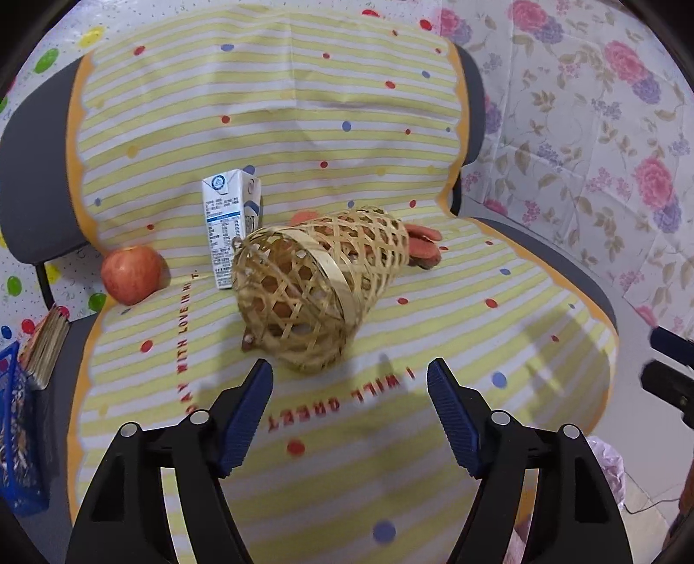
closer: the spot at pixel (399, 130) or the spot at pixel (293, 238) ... The spot at pixel (293, 238).
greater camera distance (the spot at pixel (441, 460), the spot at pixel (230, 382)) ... The spot at pixel (230, 382).
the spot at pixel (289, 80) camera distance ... 227 mm.
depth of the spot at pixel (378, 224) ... 191 mm.
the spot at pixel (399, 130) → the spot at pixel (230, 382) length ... 371 mm.
